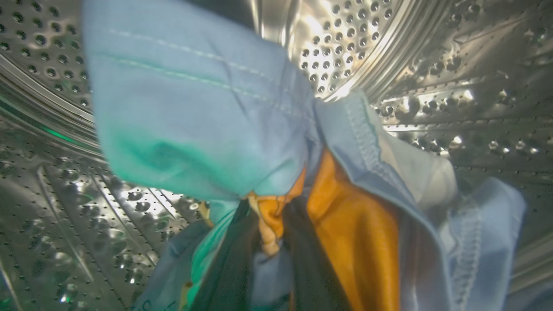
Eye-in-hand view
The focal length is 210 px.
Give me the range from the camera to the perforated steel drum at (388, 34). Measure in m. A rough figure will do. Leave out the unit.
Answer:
0.26
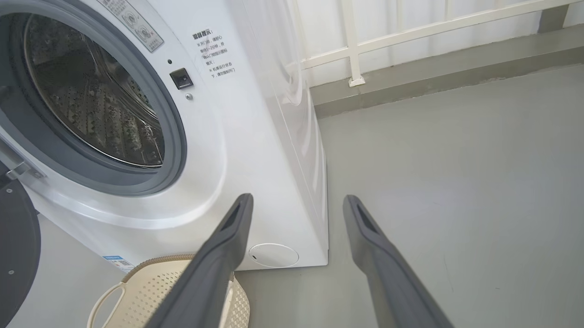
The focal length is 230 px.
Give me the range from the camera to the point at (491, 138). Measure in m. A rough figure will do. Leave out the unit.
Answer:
0.64
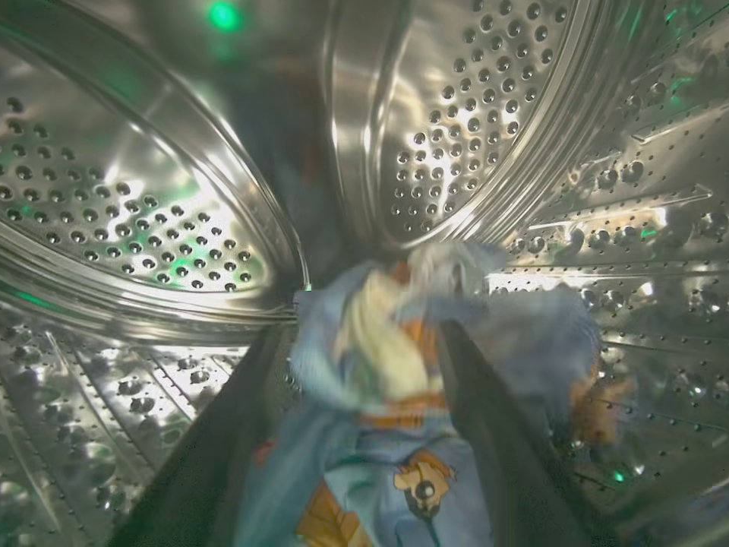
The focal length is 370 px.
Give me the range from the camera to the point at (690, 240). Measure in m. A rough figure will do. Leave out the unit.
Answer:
0.20
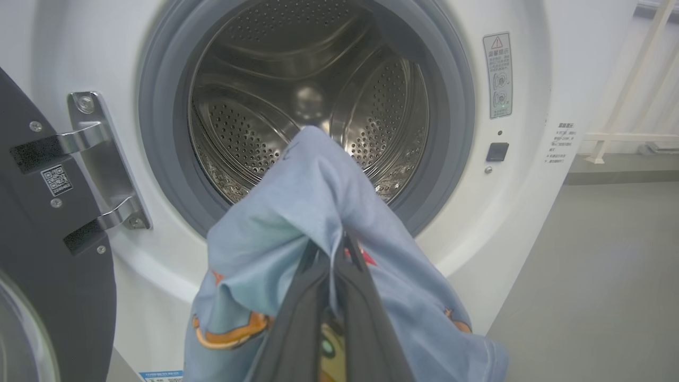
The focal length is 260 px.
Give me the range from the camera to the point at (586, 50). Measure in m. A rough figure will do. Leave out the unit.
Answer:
0.24
